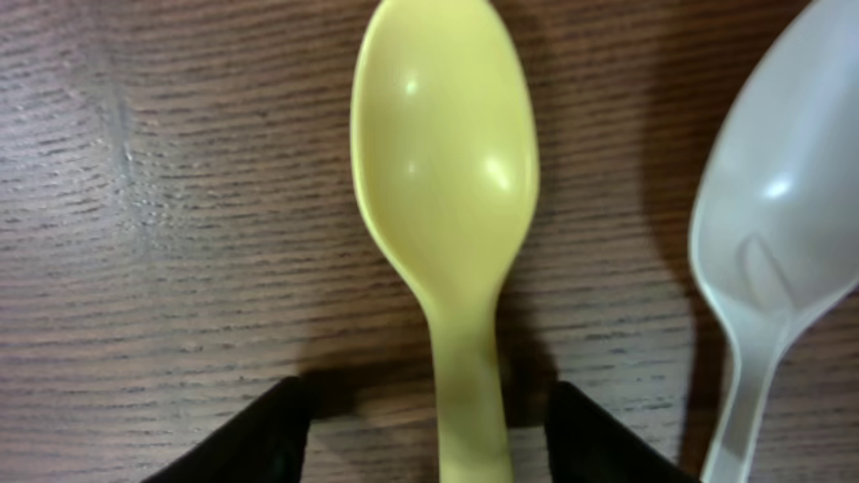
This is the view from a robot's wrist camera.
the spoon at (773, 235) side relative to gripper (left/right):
right
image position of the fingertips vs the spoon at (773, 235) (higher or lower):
lower
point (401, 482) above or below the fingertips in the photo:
below
